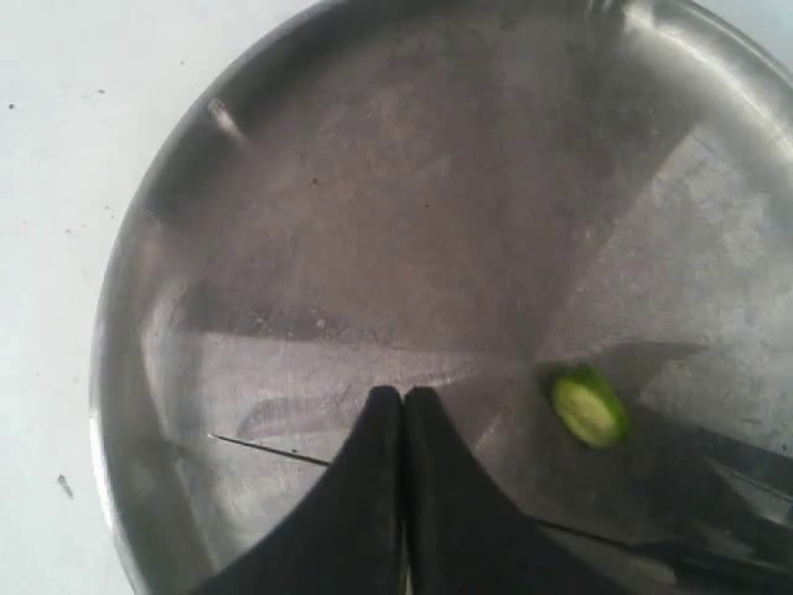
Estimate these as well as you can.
1. How about the cut slice seen at (589,405), does it exceed 30 millimetres across? (Y/N)
N
2. please estimate depth for the cut slice seen at (589,405)
Give it in millimetres.
Around 188 millimetres.
